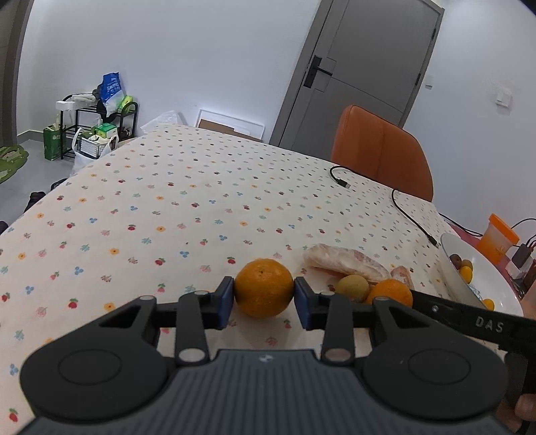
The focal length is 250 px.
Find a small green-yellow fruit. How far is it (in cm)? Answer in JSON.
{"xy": [352, 288], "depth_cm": 18.3}
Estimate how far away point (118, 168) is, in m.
0.254
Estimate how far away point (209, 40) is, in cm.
127.3
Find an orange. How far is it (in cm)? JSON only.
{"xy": [263, 287], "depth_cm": 13.5}
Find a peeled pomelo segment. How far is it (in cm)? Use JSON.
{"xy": [345, 263], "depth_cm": 20.9}
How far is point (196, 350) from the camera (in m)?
0.062
